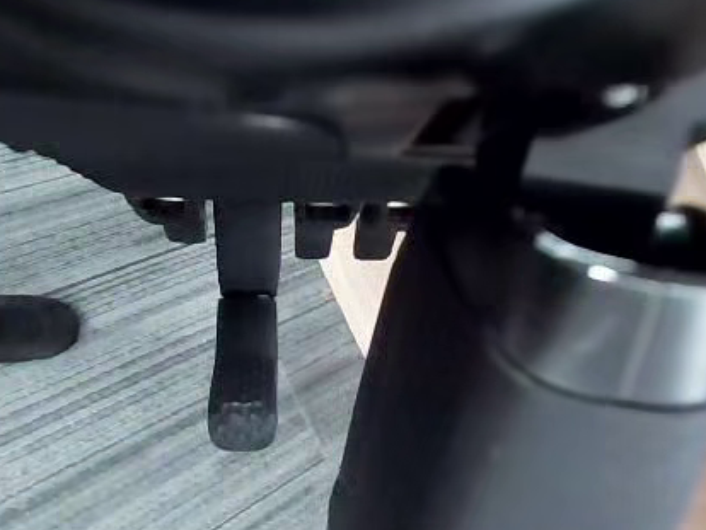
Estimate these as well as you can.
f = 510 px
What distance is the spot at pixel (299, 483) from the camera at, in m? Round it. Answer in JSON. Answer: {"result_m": 0.59}
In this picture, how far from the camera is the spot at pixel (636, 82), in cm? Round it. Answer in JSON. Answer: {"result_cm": 5}
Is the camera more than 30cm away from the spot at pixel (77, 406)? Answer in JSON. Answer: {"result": true}
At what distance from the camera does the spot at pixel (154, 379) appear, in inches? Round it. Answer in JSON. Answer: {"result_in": 21}
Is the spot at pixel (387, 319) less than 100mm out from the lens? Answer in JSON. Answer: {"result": true}
